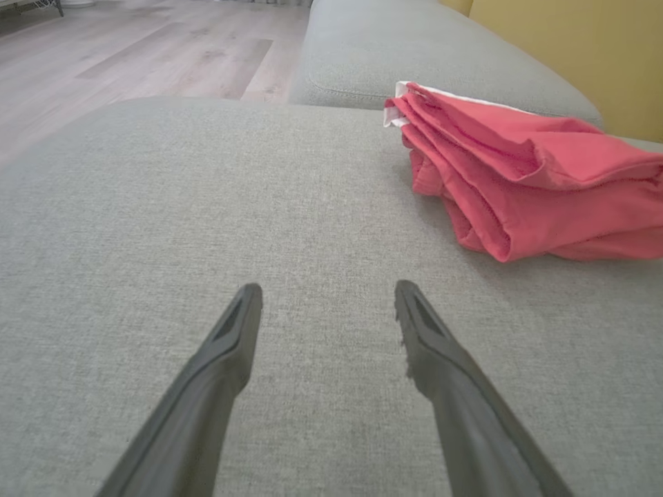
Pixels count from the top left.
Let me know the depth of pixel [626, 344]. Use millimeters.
~167 millimetres
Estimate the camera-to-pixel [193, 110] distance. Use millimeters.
~353 millimetres
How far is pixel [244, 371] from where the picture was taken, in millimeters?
~83 millimetres
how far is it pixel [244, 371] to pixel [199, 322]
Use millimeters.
~88 millimetres
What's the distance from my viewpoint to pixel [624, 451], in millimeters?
~134 millimetres
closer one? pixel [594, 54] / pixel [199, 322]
Pixel [199, 322]
